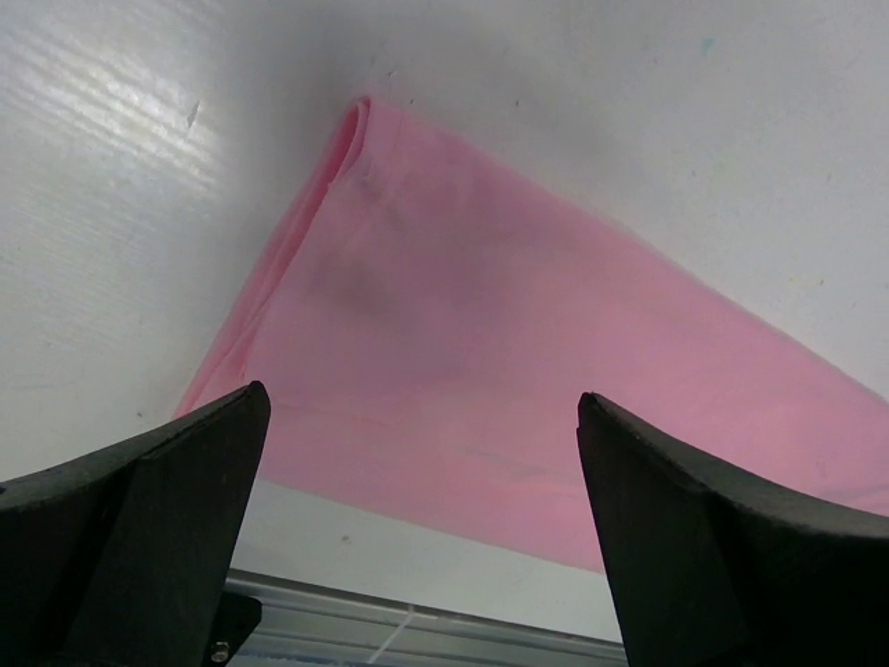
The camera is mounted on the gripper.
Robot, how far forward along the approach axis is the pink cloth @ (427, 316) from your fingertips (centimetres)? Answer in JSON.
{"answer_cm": 9}
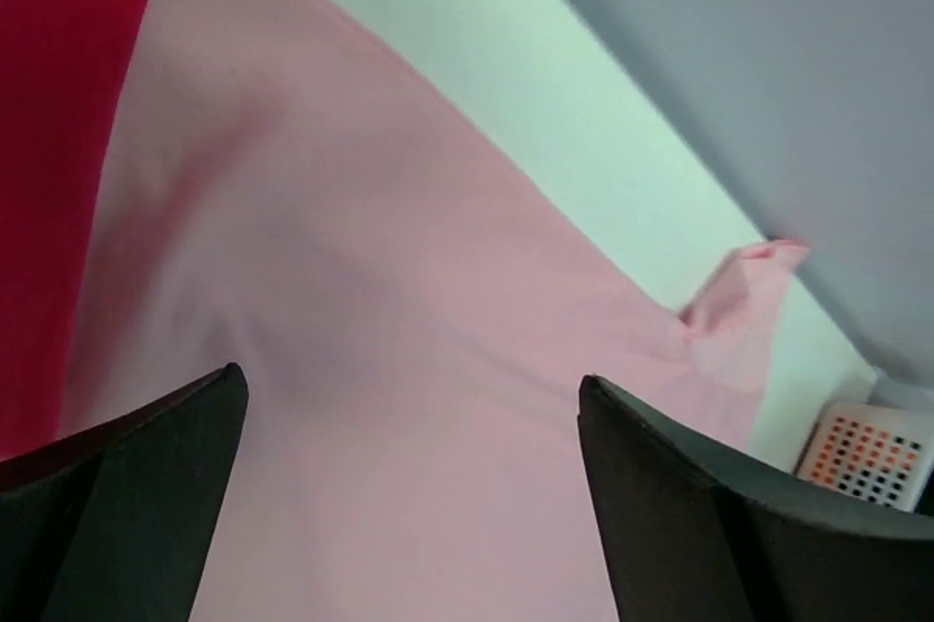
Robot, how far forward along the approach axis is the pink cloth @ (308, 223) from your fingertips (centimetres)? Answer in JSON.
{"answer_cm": 9}
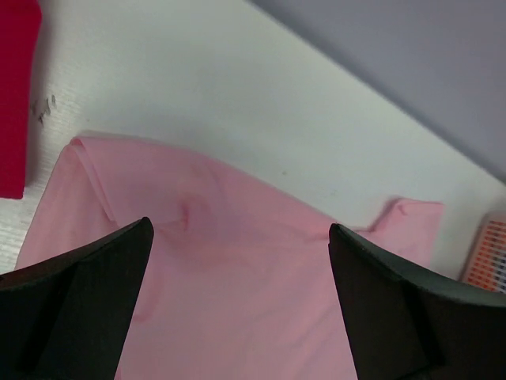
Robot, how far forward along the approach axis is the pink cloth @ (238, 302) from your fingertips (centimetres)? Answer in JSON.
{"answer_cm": 5}
